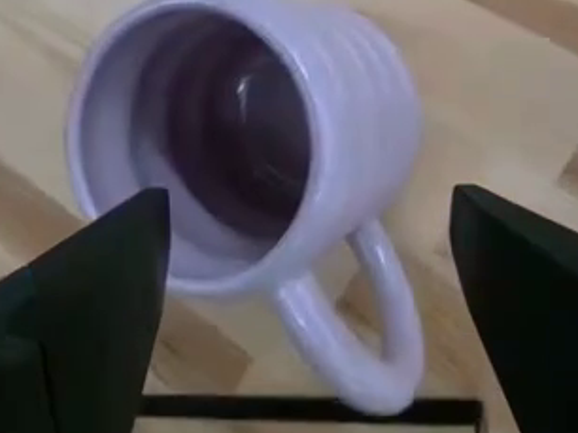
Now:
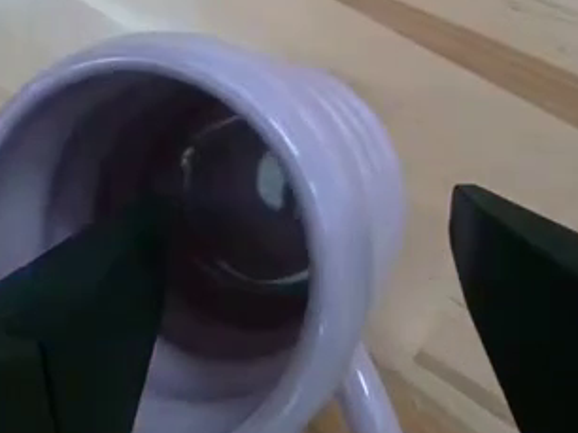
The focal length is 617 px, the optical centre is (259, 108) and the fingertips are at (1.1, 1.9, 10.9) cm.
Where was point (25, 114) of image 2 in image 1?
[107, 50]
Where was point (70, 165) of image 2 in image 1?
[147, 91]
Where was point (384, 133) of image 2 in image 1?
[400, 60]
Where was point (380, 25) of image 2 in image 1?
out of view
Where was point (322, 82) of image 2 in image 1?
[344, 18]
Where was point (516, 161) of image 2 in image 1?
[519, 82]
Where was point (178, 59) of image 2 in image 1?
[221, 0]
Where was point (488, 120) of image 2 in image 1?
[495, 47]
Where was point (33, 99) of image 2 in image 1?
[112, 38]
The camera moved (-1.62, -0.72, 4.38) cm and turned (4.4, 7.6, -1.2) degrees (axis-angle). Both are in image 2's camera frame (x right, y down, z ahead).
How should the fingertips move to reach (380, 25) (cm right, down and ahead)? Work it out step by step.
Match in image 1: out of view, so can't triangulate
Depth by eye: about 20.7 cm
Right of the camera = (x - centre x) * depth / focal length = (380 - 259) * 20.7 / 617 = 4.1 cm
Down from the camera = (y - centre y) * depth / focal length = (25 - 108) * 20.7 / 617 = -2.8 cm
Offset = (right, down, depth) - fingertips = (4.1, -2.8, 20.7) - (1.1, 1.9, 10.9) = (3.0, -4.7, 9.8) cm
If I closed now, would that point be between the fingertips? no
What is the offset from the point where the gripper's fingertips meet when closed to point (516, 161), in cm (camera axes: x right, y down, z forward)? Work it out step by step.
Match in image 1: (519, 82)
Lens distortion: small
Without the rotation = (519, 82) rotated by (-4.4, -7.6, 1.2) degrees = (427, 134)
Parallax in x = 427 - 516 = -89 px
Pixels from centre = 427 - 259 = 168 px
Depth = (focal length * move right - pixels from centre * move ahead) / parallax = (617 * (-1.62) - 168 * 4.38) / (-89) = (-999.54 - 735.84) / (-89) = -1735.38 / (-89) = 19.5 cm
Right of the camera = (x - centre x) * depth / focal length = (516 - 259) * 19.5 / 617 = 8.1 cm
Down from the camera = (y - centre y) * depth / focal length = (161 - 108) * 19.5 / 617 = 1.7 cm
Offset = (right, down, depth) - fingertips = (8.1, 1.7, 19.5) - (1.1, 1.9, 10.9) = (7.0, -0.2, 8.6) cm
If I closed now, would that point be between the fingertips? no
